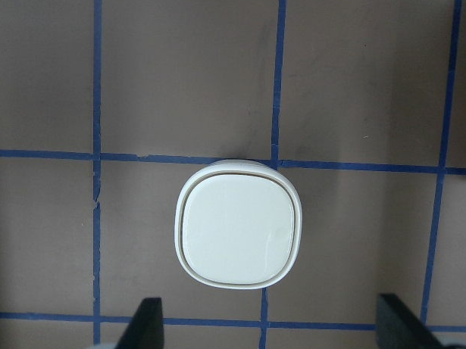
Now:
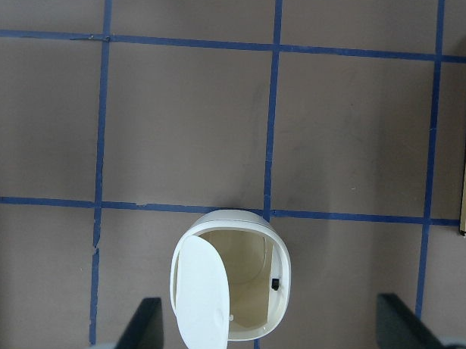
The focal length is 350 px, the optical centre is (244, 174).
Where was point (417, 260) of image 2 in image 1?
[430, 210]
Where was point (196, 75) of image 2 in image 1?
[197, 14]
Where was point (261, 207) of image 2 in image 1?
[269, 157]
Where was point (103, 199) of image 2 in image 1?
[102, 151]
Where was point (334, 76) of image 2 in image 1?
[346, 14]
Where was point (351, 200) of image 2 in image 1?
[363, 149]
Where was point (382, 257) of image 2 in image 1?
[394, 208]
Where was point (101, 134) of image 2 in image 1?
[96, 80]
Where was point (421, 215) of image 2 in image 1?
[436, 164]
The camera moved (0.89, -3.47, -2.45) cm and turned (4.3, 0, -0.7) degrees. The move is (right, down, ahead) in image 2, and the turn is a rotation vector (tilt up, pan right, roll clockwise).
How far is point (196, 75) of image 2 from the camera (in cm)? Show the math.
Match in image 1: (197, 14)
Lens distortion: small
Without the rotation = (197, 14) rotated by (-4.3, 0, 0.7) degrees = (200, 44)
Parallax in y = 44 - 75 = -31 px
Pixels from centre = 44 - 174 = -130 px
Depth = (focal length × move down - pixels from centre × move ahead) / parallax = (350 × (-3.47) - (-130) × (-2.45)) / (-31) = (-1214.5 - 318.5) / (-31) = -1533 / (-31) = 49.5 cm
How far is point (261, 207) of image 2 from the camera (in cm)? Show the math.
Match in image 1: (269, 157)
Lens distortion: small
Without the rotation = (269, 157) rotated by (-4.3, 0, 0.7) degrees = (269, 184)
Parallax in y = 184 - 207 = -23 px
Pixels from centre = 184 - 174 = 10 px
Depth = (focal length × move down - pixels from centre × move ahead) / parallax = (350 × (-3.47) - 10 × (-2.45)) / (-23) = (-1214.5 - (-24.5)) / (-23) = -1190 / (-23) = 51.7 cm
